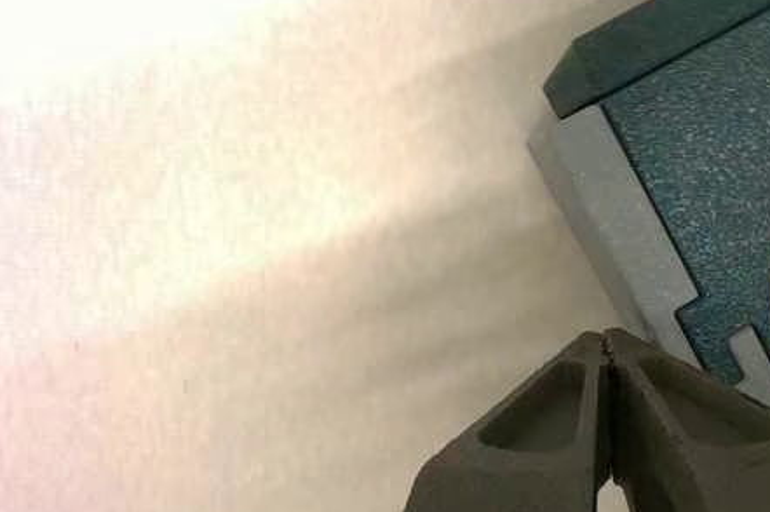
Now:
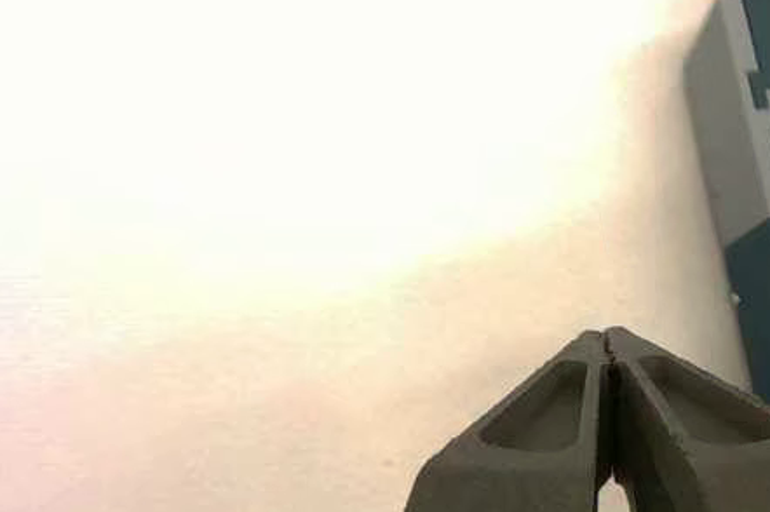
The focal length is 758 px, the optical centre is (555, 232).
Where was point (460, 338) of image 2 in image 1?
out of view
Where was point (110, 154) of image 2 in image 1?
out of view
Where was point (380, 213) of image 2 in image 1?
[89, 336]
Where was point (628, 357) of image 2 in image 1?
on the gripper
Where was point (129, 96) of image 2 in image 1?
out of view
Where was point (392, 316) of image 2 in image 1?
out of view
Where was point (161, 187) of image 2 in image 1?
out of view
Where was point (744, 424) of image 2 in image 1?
on the gripper
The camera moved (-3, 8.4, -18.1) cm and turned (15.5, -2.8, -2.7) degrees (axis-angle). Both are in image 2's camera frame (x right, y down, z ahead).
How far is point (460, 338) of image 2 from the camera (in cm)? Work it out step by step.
Same point in image 1: out of view, so can't triangulate
Estimated depth ≈ 36.3 cm
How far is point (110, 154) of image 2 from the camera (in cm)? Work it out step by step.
Same point in image 1: out of view, so can't triangulate
Estimated depth ≈ 37.0 cm
